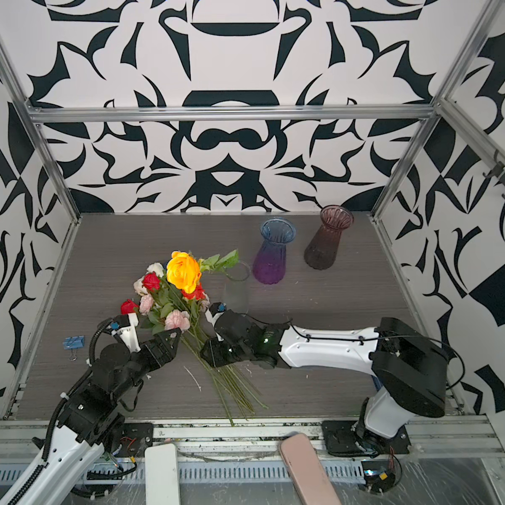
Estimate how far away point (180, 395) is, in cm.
83.4
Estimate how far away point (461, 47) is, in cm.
84.4
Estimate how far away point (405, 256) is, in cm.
118.6
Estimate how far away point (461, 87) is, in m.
0.886
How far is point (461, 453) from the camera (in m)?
0.734
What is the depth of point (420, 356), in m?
0.485
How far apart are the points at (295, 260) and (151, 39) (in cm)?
77.2
